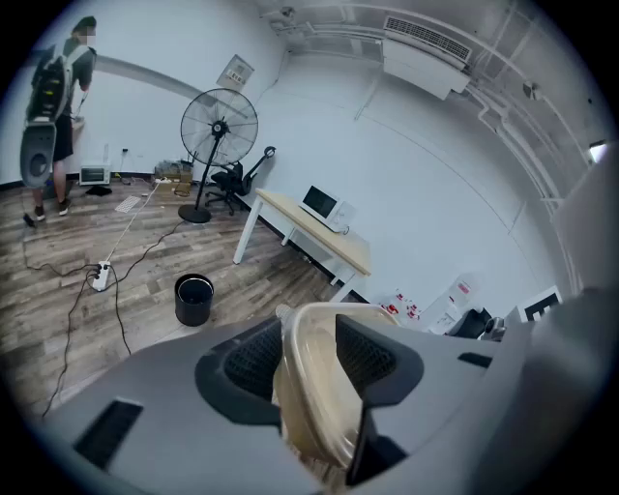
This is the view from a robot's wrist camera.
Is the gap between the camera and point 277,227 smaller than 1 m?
Nope
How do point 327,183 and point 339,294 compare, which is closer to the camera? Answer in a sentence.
That's point 339,294.
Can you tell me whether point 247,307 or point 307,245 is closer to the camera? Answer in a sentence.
The nearer one is point 247,307.
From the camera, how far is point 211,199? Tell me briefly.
Roughly 1.96 m.
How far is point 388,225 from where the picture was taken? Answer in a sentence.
That's 1.77 m.
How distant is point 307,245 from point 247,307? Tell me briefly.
Best guess: 1.36 m.
